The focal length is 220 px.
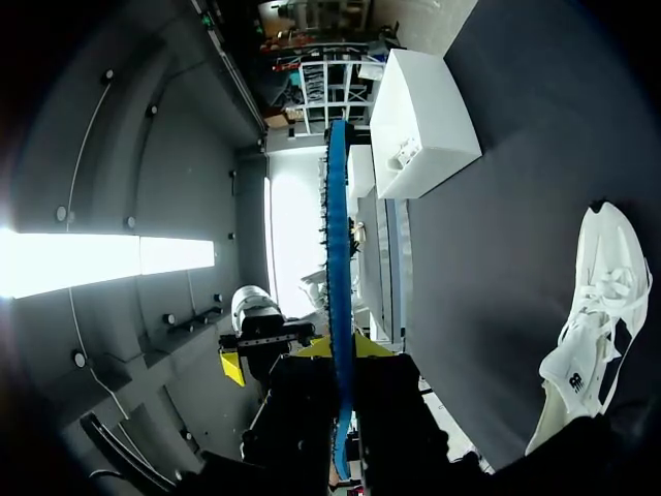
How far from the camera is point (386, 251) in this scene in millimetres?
1251

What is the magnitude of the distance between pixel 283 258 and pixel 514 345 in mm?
4744

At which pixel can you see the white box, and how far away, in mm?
[423,123], 322 mm

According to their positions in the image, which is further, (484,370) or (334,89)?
(334,89)

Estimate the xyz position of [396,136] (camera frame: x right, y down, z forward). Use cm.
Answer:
(17.3, -40.5, 65.7)

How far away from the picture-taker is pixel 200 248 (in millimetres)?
1948

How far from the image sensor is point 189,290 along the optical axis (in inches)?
108.39

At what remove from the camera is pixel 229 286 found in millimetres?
4214

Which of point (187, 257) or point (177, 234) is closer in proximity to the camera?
point (187, 257)

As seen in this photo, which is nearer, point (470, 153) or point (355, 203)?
point (470, 153)

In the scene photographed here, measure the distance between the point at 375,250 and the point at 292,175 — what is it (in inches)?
151.68

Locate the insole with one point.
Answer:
(336, 237)

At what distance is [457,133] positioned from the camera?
32.9 cm

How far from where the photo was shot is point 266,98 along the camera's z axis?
2.612 meters

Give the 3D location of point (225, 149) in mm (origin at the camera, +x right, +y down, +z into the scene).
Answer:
(-2671, -2335, 3882)

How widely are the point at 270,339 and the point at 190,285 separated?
346.3 cm

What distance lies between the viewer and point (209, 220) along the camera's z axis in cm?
346.4

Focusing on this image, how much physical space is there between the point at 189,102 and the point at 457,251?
13.633ft

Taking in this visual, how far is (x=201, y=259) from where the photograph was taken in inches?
77.20
